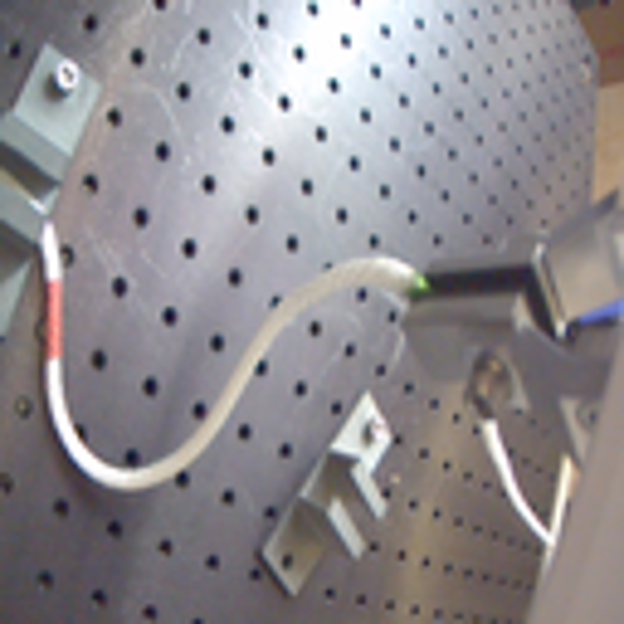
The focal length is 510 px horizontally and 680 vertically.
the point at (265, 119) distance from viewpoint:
0.244 metres
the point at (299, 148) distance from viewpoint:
0.256 metres
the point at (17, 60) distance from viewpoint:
0.175 metres
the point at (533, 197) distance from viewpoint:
0.391 metres
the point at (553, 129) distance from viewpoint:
0.421 metres
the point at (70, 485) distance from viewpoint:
0.189 metres
